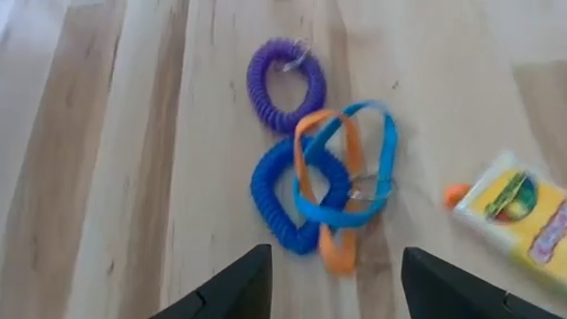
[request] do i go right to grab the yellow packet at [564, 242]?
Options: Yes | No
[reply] Yes
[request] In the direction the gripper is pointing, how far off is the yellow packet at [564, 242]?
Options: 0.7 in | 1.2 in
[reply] 1.2 in
